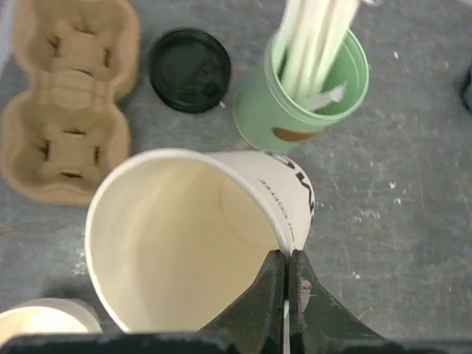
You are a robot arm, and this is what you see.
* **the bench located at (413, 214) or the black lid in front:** black lid
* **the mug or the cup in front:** cup
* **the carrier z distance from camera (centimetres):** 37
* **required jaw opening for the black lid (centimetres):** 9
